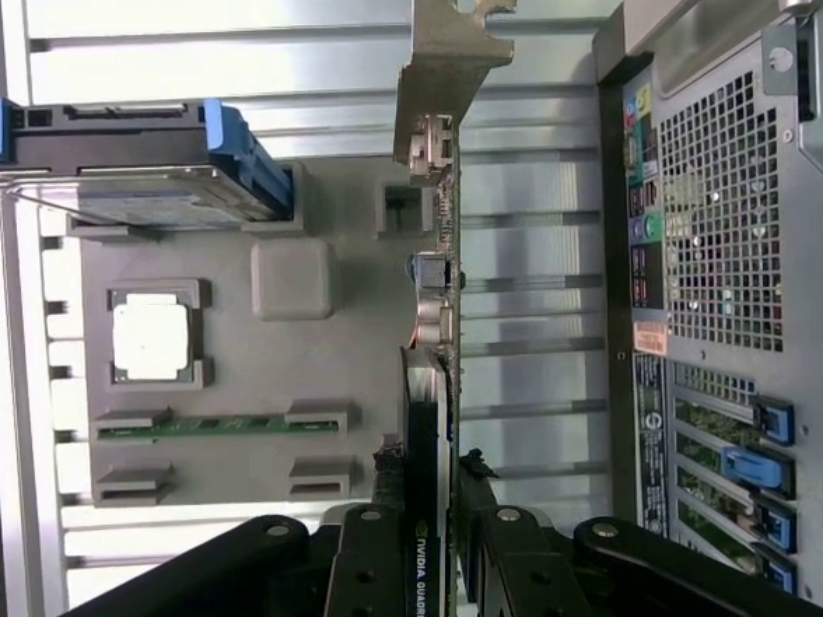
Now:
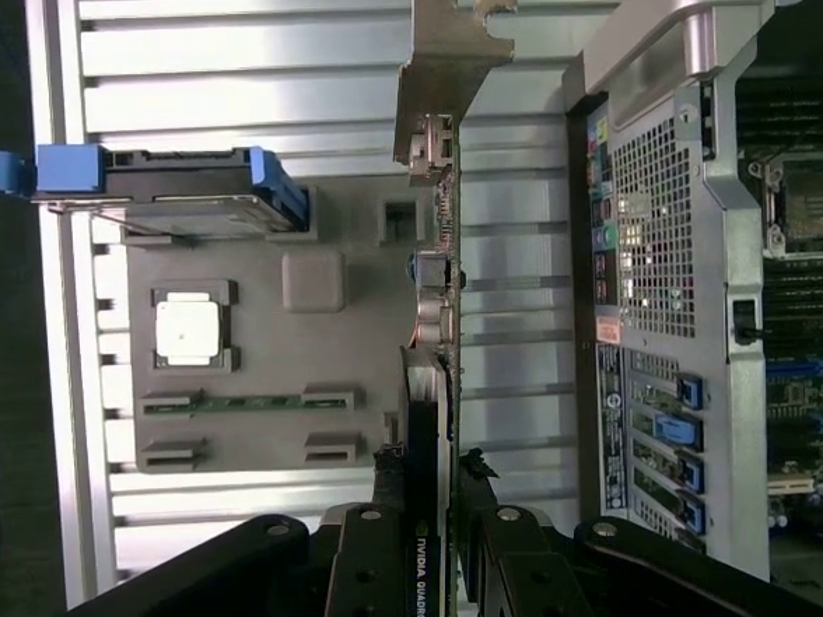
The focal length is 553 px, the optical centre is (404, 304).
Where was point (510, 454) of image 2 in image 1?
[530, 481]
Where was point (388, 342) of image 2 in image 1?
[386, 350]
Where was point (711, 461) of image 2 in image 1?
[808, 512]
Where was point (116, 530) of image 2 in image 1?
[69, 572]
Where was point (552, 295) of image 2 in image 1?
[579, 297]
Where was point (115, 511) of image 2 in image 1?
[67, 550]
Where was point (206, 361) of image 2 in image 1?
[173, 375]
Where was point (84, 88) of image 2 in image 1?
[30, 52]
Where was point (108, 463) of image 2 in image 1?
[60, 494]
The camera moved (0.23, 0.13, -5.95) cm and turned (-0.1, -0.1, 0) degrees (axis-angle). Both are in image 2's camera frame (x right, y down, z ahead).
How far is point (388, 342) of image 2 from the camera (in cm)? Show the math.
Same point in image 1: (386, 350)
Lens distortion: small
With the camera's turn undone = (386, 350) rotated by (0.1, 0.1, 0) degrees = (387, 349)
Disparity in y = 349 − 342 = 7 px, too small to triangulate
Depth by eye ≈ 40.0 cm
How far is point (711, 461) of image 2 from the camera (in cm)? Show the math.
Same point in image 1: (808, 512)
Lens distortion: small
With the camera's turn undone = (808, 512) rotated by (0.1, 0.1, 0) degrees = (809, 511)
Disparity in x = 809 − 711 = 98 px
Pixels from centre = 809 − 404 = 405 px
Depth = (focal length × move right − pixels from centre × move ahead) / disparity = (553 × 0.23 − 405 × (-5.95)) / 98 = (127.19 − (-2409.75)) / 98 = 2536.94 / 98 = 25.9 cm
